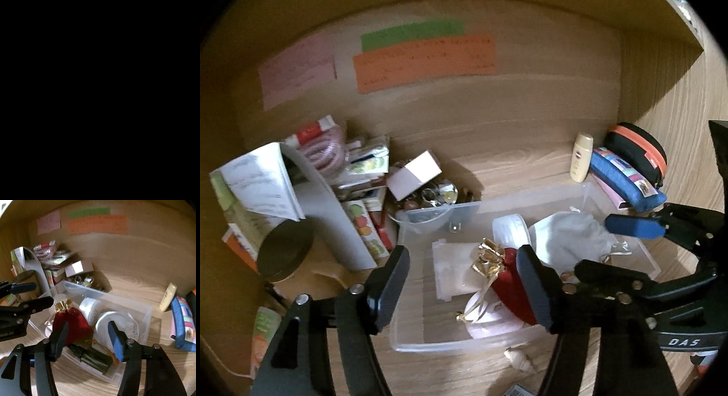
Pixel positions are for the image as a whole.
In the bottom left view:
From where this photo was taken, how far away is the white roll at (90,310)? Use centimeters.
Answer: 19.6 centimeters.
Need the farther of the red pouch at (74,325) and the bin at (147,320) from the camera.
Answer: The red pouch.
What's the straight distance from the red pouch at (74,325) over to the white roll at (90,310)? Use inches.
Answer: 1.8 inches.
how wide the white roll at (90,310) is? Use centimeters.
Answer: 5.4 centimeters.
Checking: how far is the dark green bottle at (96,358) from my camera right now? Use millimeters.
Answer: 136 millimeters.
